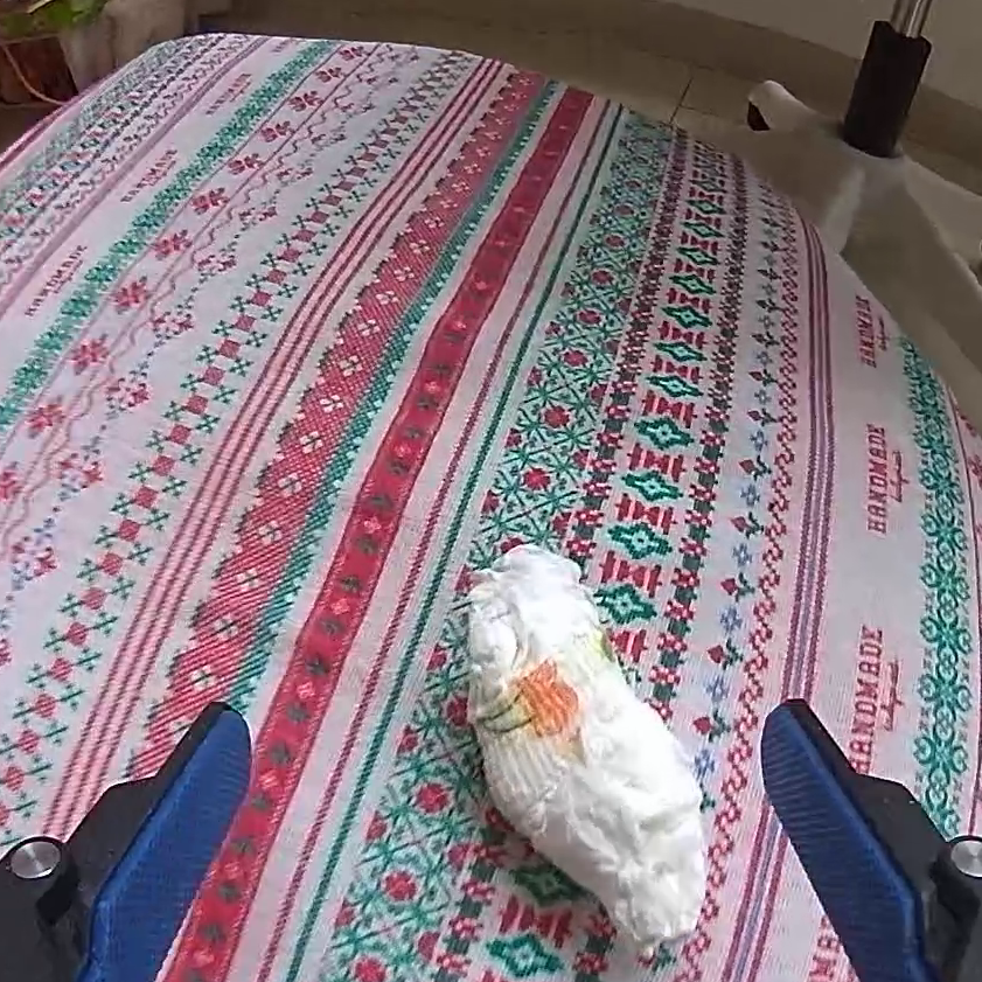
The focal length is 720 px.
camera range to the cloth: 20.6 cm
the crumpled white tissue wad compared to the white office chair, nearer: the crumpled white tissue wad
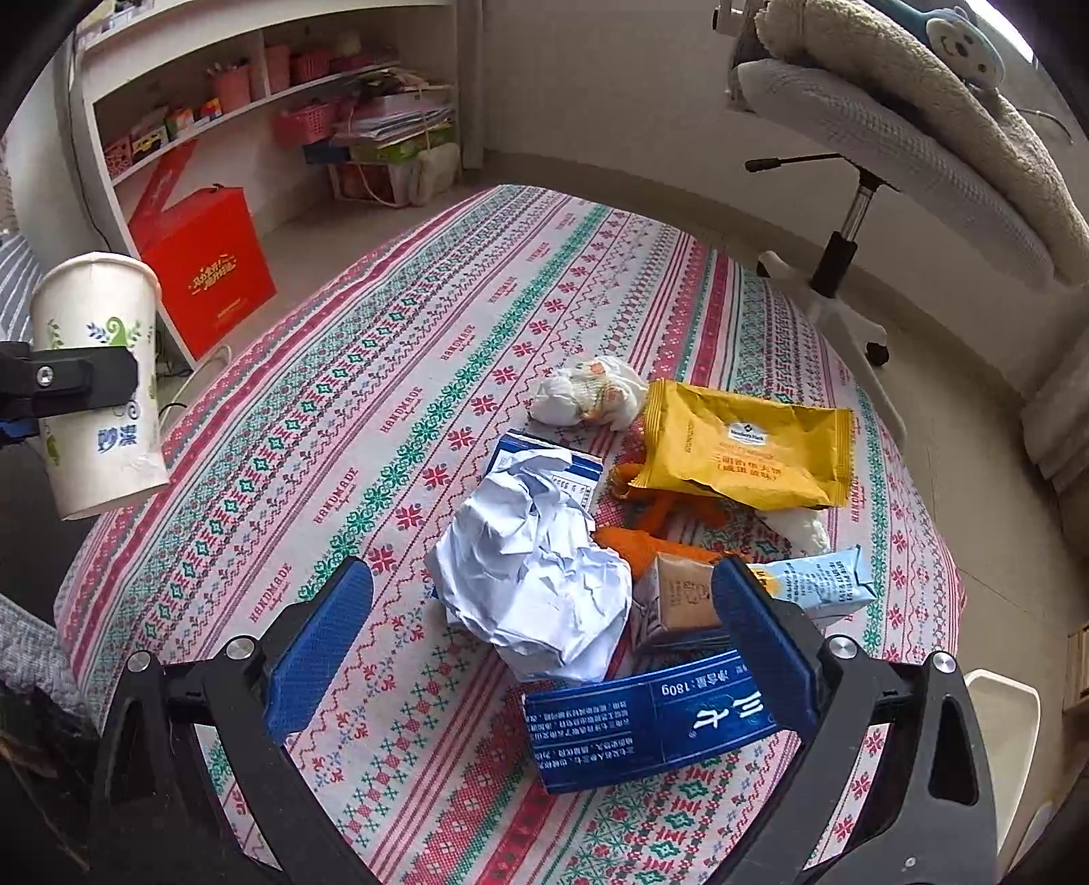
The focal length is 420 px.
camera range to the light blue drink carton: 14.9 cm
the dark blue box compared to the yellow snack packet, nearer: the dark blue box
